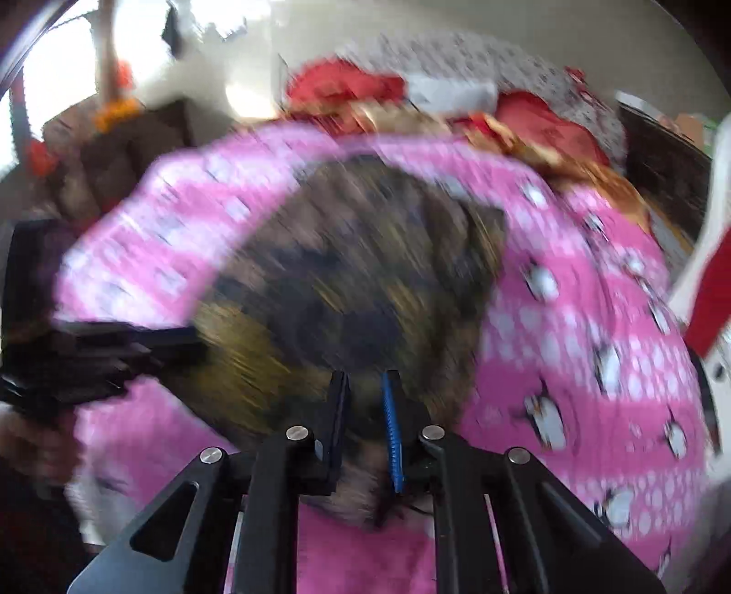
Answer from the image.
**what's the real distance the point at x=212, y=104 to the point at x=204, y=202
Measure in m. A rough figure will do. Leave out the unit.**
1.47

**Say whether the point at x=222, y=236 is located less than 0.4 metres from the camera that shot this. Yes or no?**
Yes.

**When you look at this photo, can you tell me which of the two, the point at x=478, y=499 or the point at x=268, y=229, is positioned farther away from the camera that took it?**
point at x=268, y=229

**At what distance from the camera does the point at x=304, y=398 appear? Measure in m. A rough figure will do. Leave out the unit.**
0.14

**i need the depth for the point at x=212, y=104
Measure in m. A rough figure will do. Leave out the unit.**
1.15

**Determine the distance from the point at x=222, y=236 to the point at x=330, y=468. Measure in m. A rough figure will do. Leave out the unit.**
0.31

